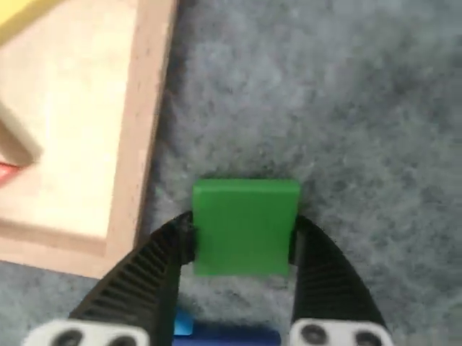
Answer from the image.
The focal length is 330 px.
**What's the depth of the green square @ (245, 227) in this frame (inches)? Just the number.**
4.2

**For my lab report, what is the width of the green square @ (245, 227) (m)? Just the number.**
0.033

